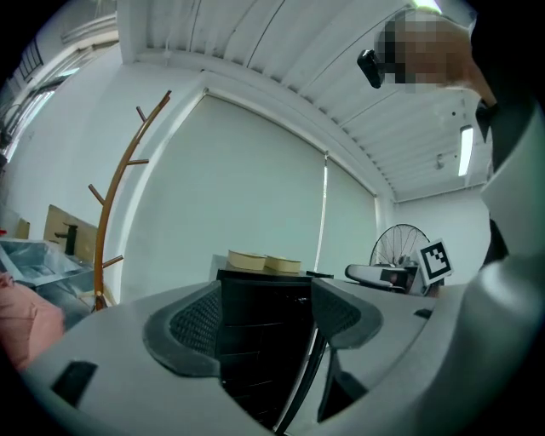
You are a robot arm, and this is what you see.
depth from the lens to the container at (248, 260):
37 centimetres
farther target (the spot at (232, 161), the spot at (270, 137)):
The spot at (270, 137)
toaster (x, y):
Toaster not visible
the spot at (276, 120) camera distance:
130 centimetres
